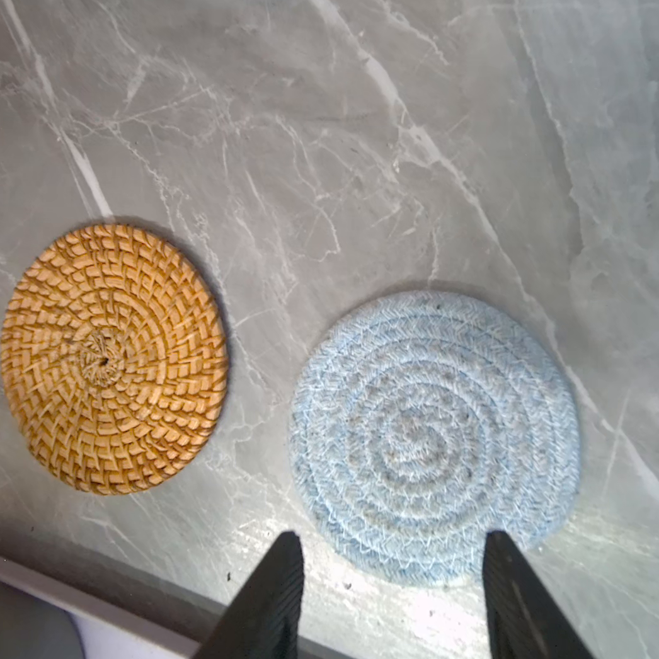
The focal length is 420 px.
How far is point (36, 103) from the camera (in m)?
0.190
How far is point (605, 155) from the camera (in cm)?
15.1
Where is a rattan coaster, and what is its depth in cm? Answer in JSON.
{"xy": [114, 339], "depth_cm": 18.2}
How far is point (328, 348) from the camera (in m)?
0.169
